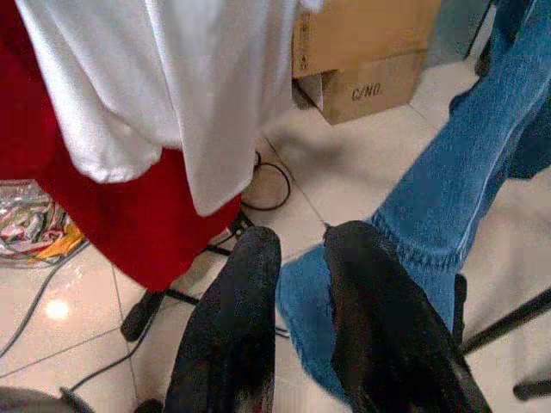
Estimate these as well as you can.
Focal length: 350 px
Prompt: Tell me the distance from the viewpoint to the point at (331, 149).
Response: 1004 millimeters

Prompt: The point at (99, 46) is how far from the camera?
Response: 281 millimeters

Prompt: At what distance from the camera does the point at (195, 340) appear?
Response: 63 millimeters

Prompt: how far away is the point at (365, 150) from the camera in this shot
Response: 1002 millimeters

